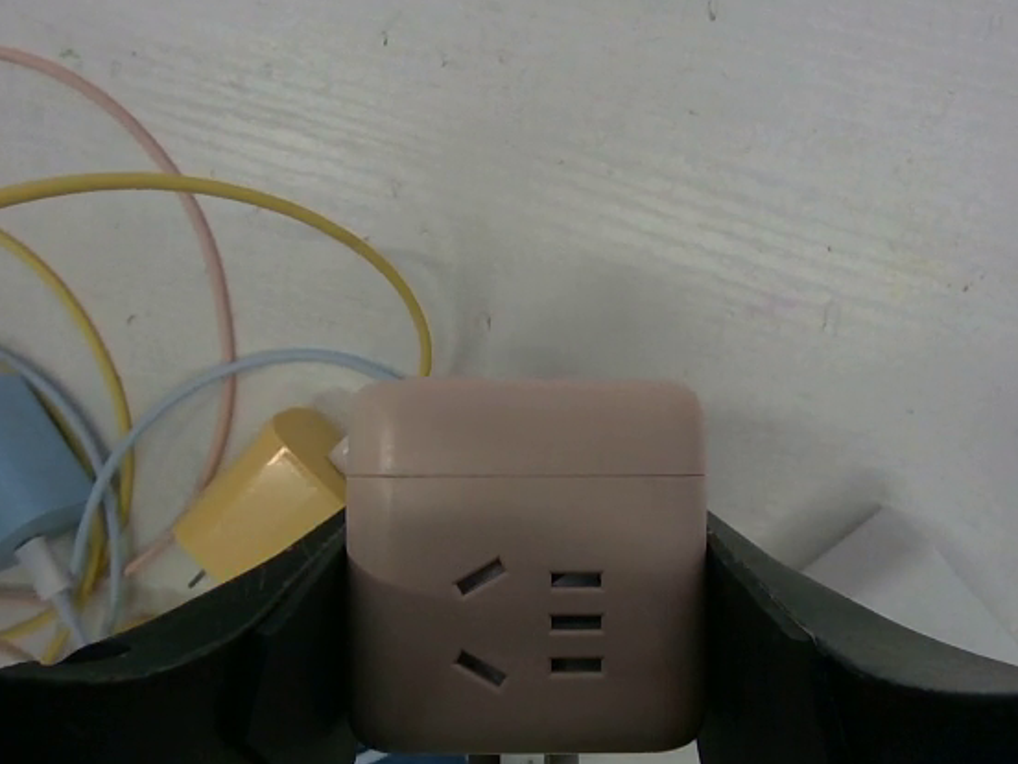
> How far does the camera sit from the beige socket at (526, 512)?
10.8cm.
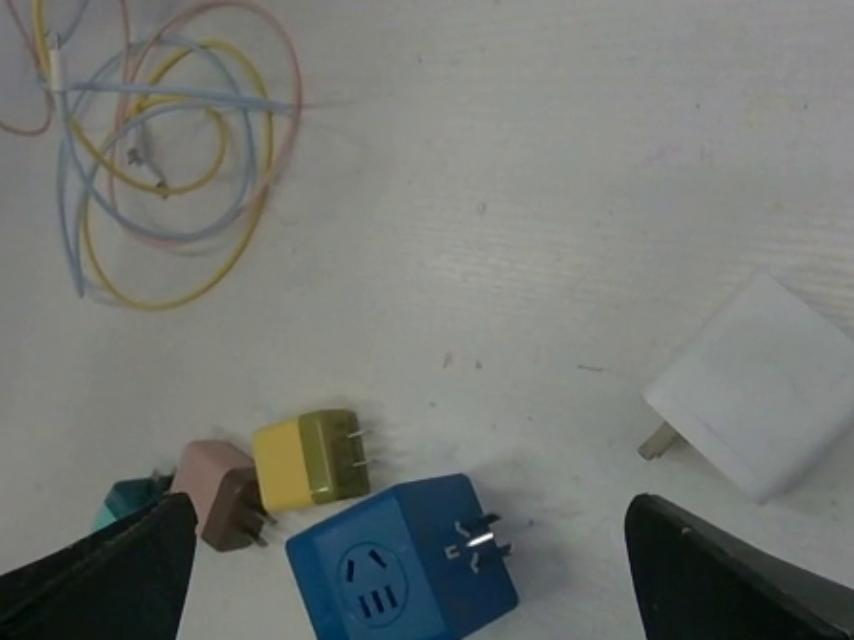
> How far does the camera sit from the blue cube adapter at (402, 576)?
26.9cm.
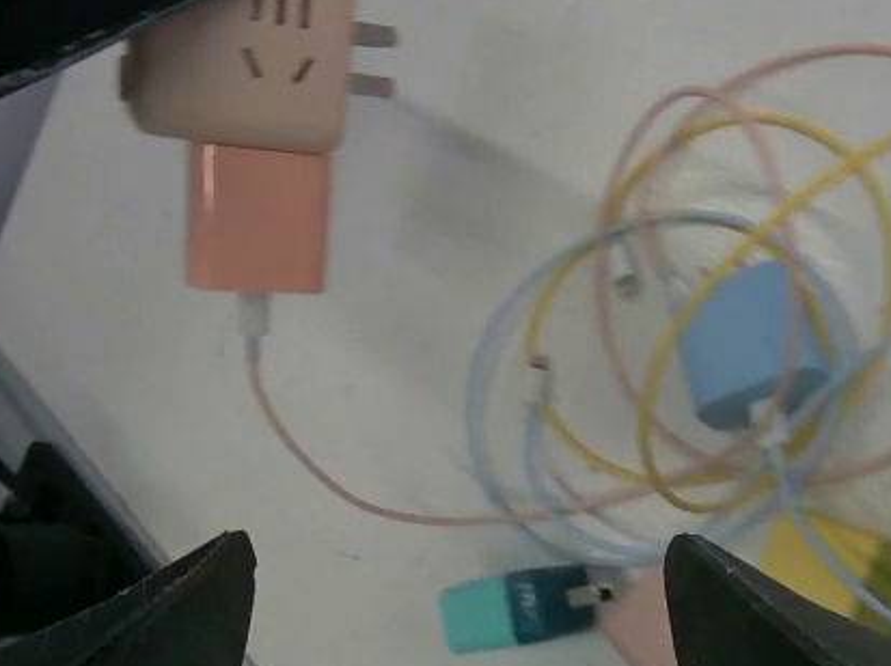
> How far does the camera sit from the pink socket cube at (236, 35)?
21.7cm.
